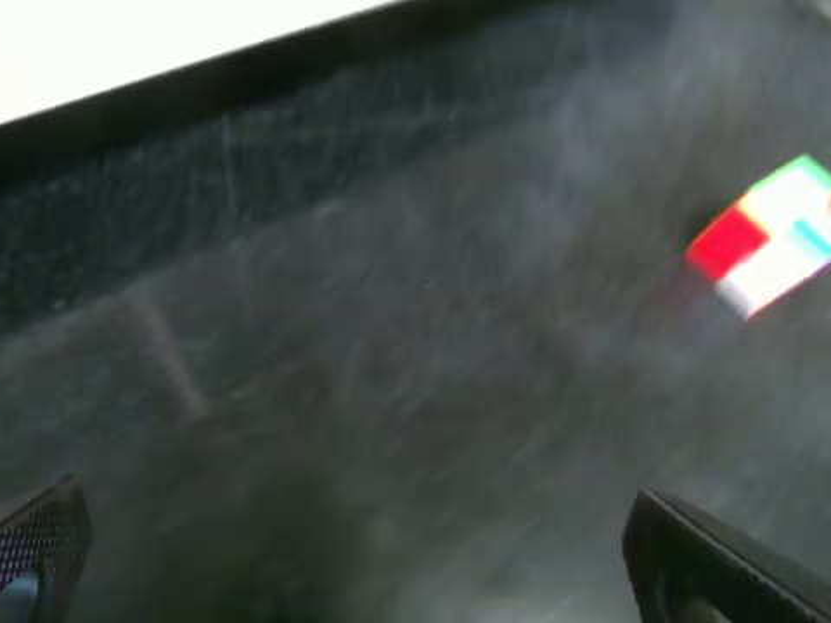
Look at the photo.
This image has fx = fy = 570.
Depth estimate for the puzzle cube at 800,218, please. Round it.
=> Roughly 30 centimeters.
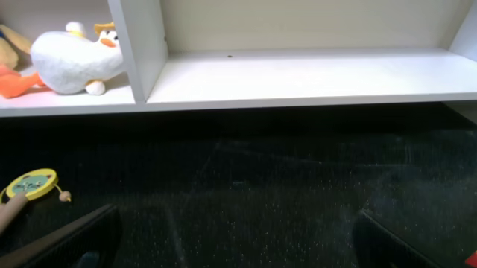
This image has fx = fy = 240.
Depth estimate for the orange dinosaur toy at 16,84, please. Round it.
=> Roughly 30 centimeters.
